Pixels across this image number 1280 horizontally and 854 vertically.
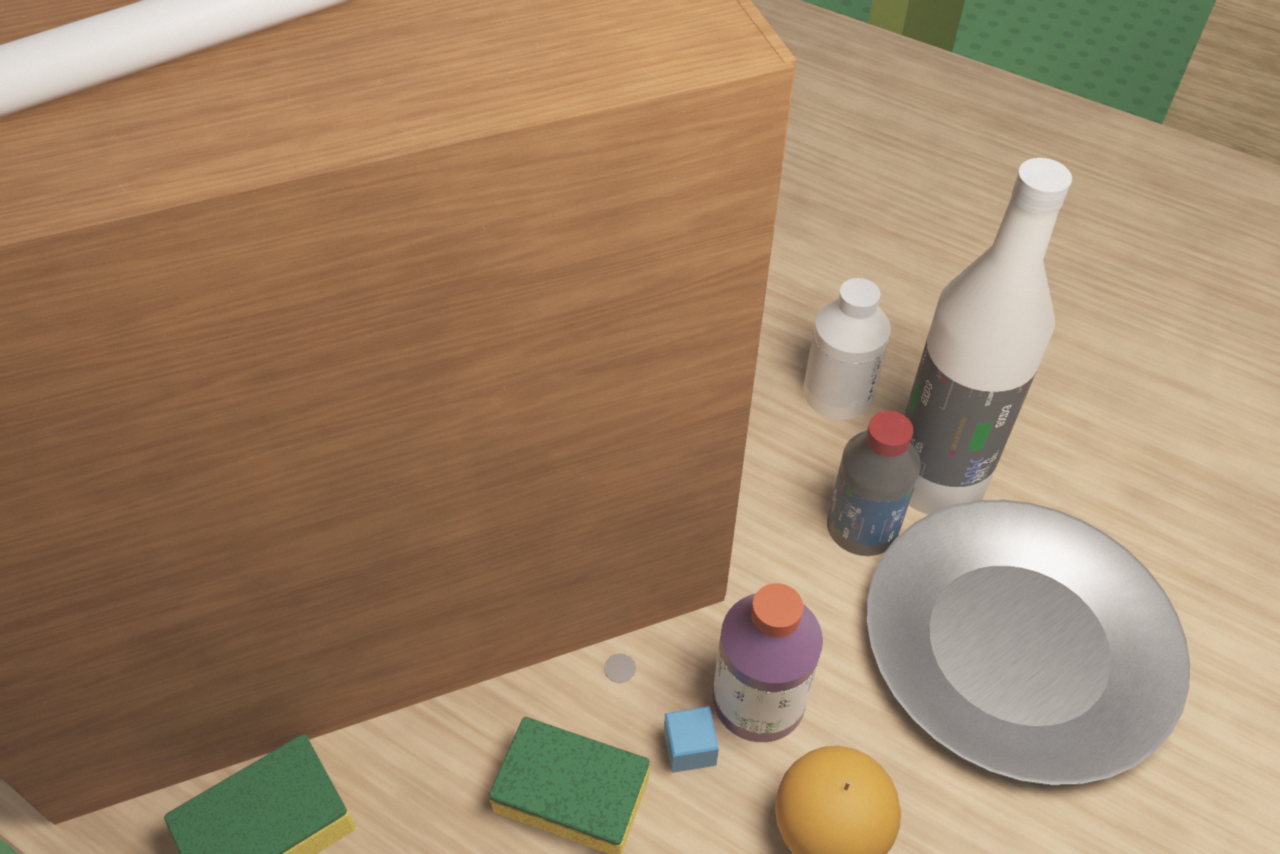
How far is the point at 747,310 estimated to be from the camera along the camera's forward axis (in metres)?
0.60

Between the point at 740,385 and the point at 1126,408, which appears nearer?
the point at 740,385

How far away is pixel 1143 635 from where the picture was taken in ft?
2.69

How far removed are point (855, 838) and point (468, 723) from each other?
26.6 cm

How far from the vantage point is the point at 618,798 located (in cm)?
72.7

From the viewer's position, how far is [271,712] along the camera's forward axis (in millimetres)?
735

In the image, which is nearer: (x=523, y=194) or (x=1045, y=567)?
(x=523, y=194)

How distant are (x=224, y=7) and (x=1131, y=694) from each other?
0.69 m

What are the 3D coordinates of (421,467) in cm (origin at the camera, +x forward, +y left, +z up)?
(60.5, 11.3, -2.1)

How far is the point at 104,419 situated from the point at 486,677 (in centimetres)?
37.0

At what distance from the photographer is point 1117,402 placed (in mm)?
965

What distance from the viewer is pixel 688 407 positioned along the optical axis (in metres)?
0.65

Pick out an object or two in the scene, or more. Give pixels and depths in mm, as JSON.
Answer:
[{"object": "coin", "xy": [620, 668], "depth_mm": 811}, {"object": "cube", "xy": [691, 739], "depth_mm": 750}]

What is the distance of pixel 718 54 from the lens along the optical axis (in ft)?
1.63

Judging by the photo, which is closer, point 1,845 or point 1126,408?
point 1126,408

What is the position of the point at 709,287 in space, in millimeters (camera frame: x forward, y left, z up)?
(580, -34, 69)

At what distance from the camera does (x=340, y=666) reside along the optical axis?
0.72m

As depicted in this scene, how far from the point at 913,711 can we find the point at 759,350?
34.7 cm
